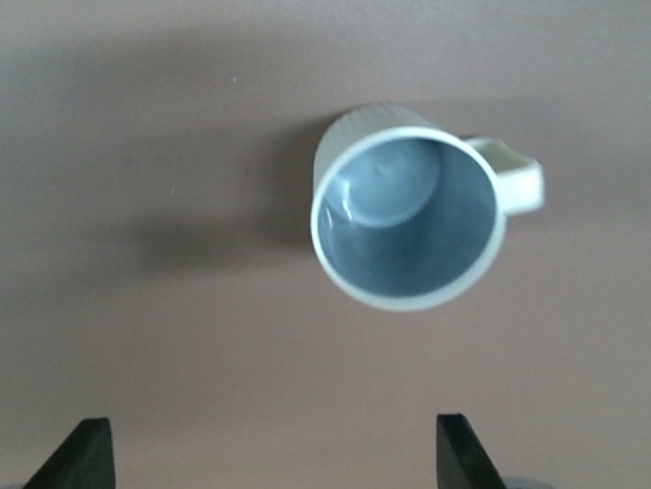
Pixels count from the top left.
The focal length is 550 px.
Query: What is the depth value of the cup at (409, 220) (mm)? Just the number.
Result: 332
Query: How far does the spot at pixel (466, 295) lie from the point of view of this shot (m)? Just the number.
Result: 0.360
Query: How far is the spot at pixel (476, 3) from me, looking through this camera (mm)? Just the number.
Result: 293
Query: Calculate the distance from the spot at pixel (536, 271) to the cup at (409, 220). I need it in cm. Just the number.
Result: 9.3
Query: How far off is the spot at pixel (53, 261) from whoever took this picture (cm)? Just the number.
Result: 34.1
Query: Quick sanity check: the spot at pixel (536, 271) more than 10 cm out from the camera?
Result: yes
